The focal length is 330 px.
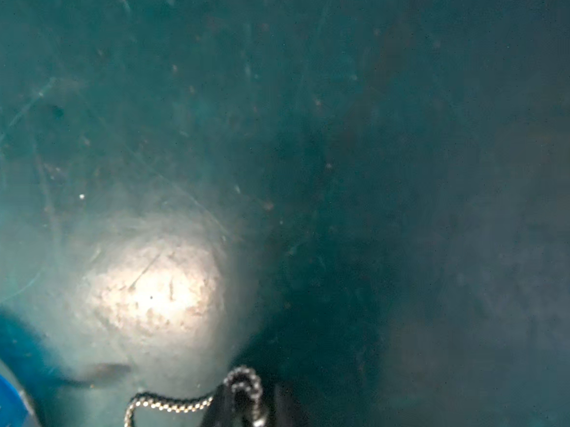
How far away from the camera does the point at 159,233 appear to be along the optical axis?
3.41 inches

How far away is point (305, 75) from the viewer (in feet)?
0.263

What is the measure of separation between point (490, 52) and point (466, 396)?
8.1 centimetres

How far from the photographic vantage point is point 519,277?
8.8cm

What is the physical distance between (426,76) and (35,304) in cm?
12.2

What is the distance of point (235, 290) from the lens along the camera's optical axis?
0.292 ft

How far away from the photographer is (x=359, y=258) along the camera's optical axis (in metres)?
0.087

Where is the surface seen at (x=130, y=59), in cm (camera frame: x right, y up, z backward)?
(-3.9, 3.6, -7.9)

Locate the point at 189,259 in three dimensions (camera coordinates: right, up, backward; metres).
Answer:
(-0.027, -0.012, -0.088)

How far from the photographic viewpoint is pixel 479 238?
0.086 meters

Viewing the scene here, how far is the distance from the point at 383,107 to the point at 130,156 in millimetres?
64

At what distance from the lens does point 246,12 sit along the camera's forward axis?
7.8cm

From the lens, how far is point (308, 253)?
0.286ft

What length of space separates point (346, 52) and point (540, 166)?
0.051 metres

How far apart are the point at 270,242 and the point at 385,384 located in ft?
0.162

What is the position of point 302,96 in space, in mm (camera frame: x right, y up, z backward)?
(4, 26, -81)

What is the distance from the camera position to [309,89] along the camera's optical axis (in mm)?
81

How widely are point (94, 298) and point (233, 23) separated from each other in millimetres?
80
